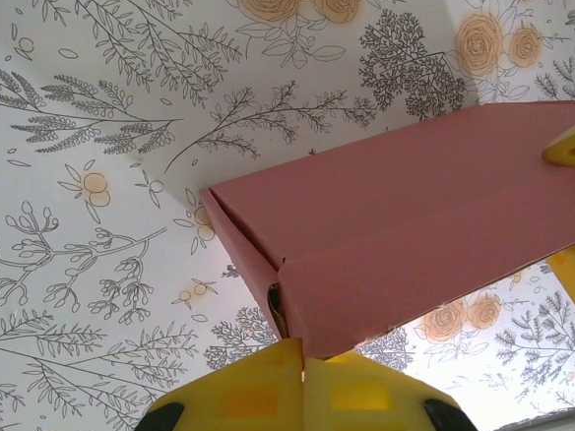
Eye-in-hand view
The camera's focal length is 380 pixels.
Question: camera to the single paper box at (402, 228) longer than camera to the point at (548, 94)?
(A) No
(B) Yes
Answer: (A) No

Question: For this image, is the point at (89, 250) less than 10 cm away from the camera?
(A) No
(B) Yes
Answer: (A) No

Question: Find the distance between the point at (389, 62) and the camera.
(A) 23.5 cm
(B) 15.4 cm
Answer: (A) 23.5 cm

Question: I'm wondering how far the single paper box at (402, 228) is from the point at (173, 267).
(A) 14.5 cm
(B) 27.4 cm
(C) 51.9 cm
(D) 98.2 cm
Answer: (A) 14.5 cm

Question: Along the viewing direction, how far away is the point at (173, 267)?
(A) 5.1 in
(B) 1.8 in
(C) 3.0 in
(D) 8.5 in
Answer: (D) 8.5 in

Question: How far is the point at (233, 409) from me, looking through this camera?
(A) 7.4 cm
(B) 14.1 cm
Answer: (A) 7.4 cm

